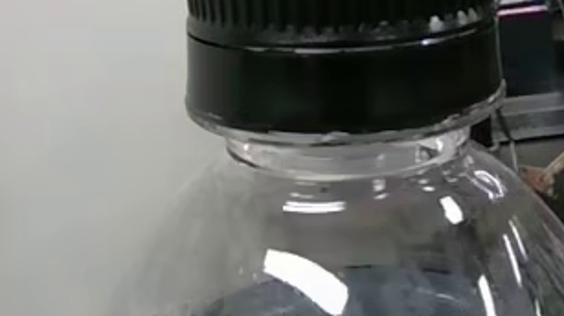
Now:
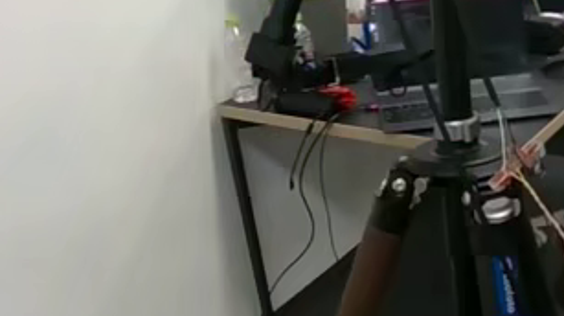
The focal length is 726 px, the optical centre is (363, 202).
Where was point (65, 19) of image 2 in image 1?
[123, 45]
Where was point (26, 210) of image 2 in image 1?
[87, 220]
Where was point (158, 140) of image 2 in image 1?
[207, 155]
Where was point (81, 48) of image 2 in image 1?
[138, 71]
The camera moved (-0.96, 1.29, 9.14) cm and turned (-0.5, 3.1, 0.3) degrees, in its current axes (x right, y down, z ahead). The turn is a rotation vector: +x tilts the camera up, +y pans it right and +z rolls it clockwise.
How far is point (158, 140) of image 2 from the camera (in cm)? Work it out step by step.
Same point in image 1: (207, 155)
Lens distortion: small
Without the rotation = (207, 155) rotated by (0.5, -3.1, -0.3) degrees = (165, 149)
Disparity in y = 149 − 140 = 9 px, too small to triangulate
Depth by eye ≈ 165.7 cm
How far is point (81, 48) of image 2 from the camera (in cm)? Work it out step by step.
Same point in image 1: (138, 71)
Lens distortion: small
Without the rotation = (138, 71) rotated by (0.5, -3.1, -0.3) degrees = (93, 63)
Disparity in y = 63 − 48 = 15 px
Pixels from centre = 63 − 202 = -139 px
Depth = (focal length × move down − pixels from centre × move ahead) / disparity = (726 × 1.29 − (-139) × 9.14) / 15 = (936.54 − (-1270.46)) / 15 = 2207 / 15 = 147.1 cm
